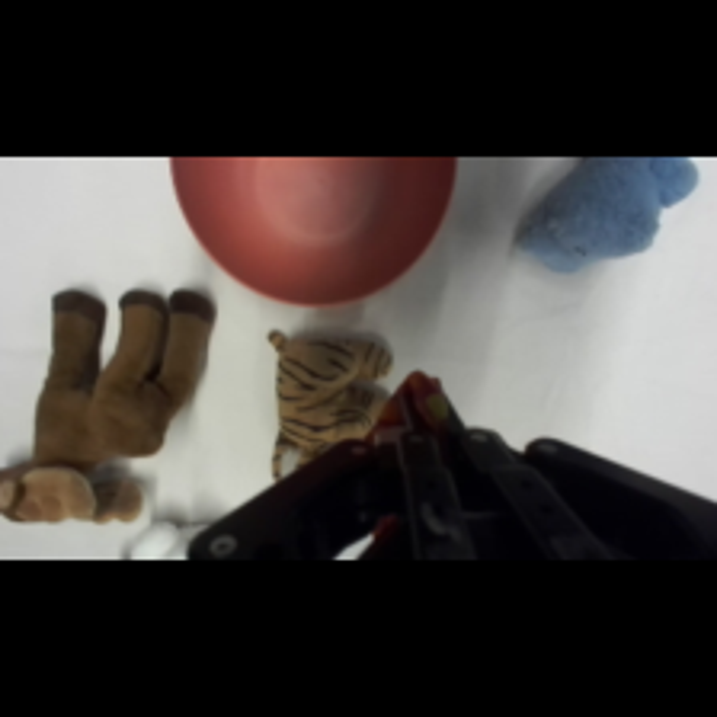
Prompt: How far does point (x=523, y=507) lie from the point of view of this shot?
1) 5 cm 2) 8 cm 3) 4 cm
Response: 2)

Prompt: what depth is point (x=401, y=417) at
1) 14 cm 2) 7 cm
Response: 1)

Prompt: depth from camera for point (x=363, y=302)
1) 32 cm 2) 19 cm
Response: 1)

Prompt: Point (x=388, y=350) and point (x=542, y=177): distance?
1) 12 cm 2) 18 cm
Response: 2)

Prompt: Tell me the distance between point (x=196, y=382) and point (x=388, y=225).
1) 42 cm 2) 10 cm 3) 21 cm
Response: 3)

